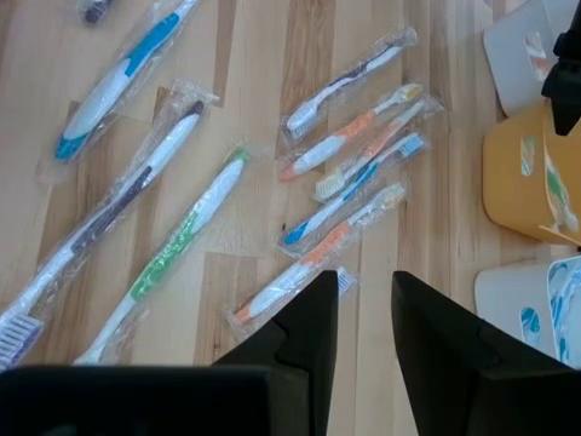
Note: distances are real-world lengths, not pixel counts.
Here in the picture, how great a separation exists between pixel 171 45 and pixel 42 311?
173 mm

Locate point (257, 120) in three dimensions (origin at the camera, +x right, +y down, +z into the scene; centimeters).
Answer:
(-2.3, -7.0, 28.8)

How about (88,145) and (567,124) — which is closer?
(88,145)

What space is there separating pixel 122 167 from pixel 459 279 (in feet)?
1.073

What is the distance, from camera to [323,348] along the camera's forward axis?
0.069m

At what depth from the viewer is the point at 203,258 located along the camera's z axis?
25.5 centimetres

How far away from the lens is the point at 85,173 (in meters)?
0.226

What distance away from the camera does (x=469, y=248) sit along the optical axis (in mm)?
409

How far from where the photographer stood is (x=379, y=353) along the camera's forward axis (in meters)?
0.322

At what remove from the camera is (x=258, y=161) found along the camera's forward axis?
285 mm

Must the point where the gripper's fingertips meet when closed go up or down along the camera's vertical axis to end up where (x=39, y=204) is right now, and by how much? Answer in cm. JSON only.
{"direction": "up", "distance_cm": 2.6}

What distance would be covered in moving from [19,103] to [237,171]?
0.394ft

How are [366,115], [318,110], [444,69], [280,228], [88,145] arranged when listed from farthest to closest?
[444,69] → [366,115] → [318,110] → [280,228] → [88,145]

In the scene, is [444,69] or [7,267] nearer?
[7,267]

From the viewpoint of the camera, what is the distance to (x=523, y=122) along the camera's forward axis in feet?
1.330

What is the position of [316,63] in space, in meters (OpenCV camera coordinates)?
(0.022, -0.128, 0.326)

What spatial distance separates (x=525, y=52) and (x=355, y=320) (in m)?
0.395

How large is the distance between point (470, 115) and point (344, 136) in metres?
0.213

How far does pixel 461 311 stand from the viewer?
0.248 ft

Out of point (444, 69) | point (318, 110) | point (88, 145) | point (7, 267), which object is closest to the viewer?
point (7, 267)

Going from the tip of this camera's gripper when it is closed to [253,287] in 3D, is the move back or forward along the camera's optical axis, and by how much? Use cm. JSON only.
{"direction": "forward", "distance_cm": 16.2}

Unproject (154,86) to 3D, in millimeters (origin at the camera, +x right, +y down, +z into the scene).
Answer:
(-84, -81, 252)

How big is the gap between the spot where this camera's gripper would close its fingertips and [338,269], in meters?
0.200

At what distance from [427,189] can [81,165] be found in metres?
0.298

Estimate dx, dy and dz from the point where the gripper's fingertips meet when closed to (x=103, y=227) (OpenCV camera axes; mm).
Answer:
(-123, -14, 119)

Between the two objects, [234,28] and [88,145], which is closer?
[88,145]

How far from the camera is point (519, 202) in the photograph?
399 millimetres
